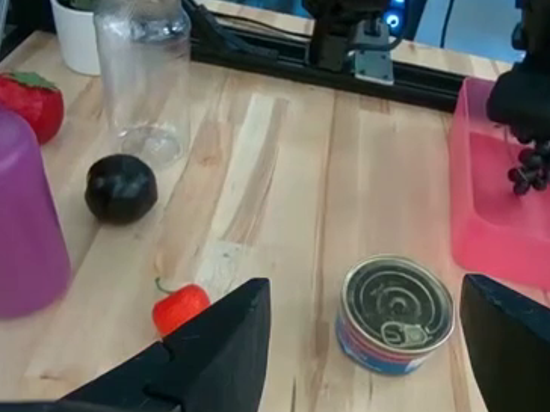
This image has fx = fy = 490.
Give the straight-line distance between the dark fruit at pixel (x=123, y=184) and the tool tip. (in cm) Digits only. 33.4
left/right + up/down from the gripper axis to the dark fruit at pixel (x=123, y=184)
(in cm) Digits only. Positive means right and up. [-17.5, -5.5]
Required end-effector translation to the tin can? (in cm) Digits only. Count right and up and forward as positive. [3.6, -13.7, 20.7]
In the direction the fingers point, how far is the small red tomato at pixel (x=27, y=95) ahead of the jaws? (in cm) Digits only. 33.9
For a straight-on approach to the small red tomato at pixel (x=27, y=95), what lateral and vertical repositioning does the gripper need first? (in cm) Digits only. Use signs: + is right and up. [-27.3, 0.8]
